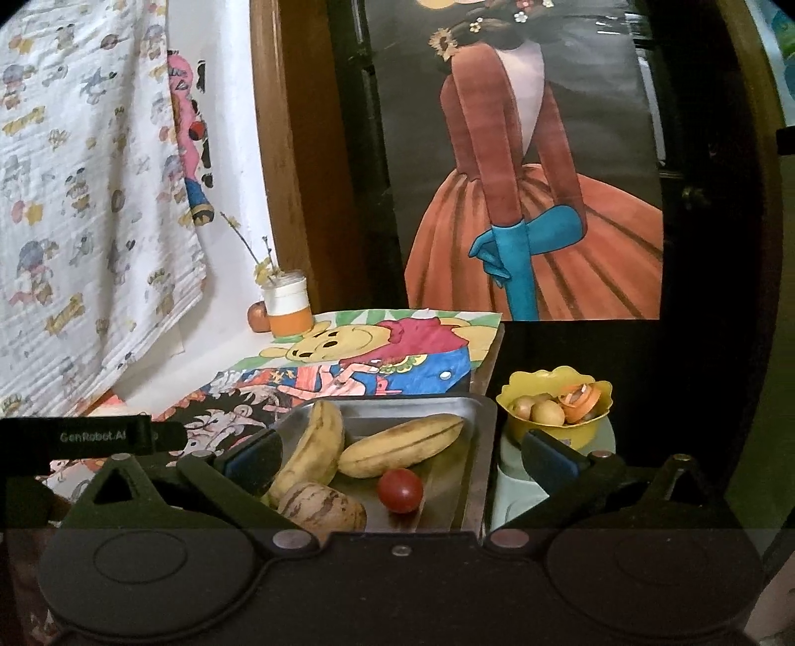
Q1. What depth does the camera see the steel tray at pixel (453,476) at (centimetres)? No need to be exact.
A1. roughly 25 cm

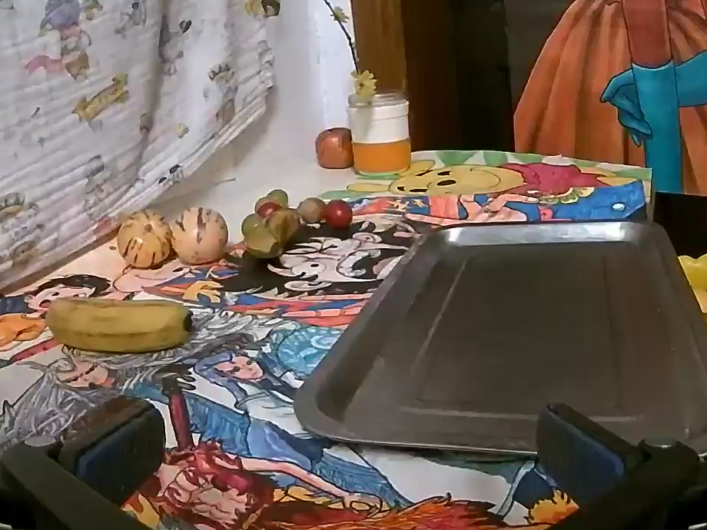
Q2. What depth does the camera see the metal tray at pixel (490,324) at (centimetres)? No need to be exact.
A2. roughly 34 cm

